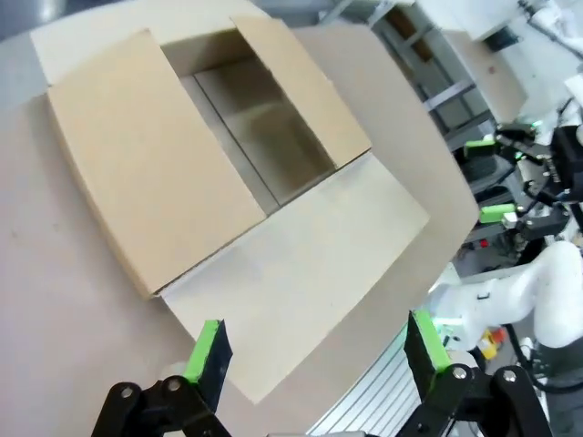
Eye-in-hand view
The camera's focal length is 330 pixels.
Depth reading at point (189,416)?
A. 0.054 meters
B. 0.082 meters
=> B.
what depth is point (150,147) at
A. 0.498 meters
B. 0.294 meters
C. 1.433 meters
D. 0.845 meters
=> B.
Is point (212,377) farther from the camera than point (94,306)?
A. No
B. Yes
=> A.
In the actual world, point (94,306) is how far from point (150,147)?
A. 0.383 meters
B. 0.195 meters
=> B.
